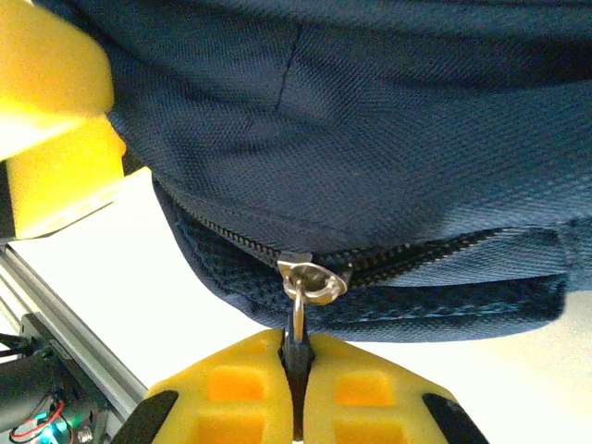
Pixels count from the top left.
In this picture, how far from the camera is the spot at <520, 135>? (in centimeters) Answer: 7.4 centimetres
Is the rail at <55, 319> or is the spot at <238, 417> the farther one from the camera? Answer: the rail at <55, 319>
What's the distance from my viewpoint to the spot at <80, 225>? (in centimeters) Answer: 35.0 centimetres
How far from the spot at <153, 396> is the slider at <314, 279>? (in centimeters) Answer: 4.8 centimetres
Can you tell me whether the spot at <325, 323> or the spot at <153, 396> is closer to the camera? Answer: the spot at <153, 396>
Estimate, in the real 3D scene, the distance from the rail at <55, 319> to the spot at <355, 321>. (in centimeters) Answer: 40.5 centimetres
Tell me the distance between the camera and the slider at <314, 279>. (in centimeters) Answer: 9.6 centimetres
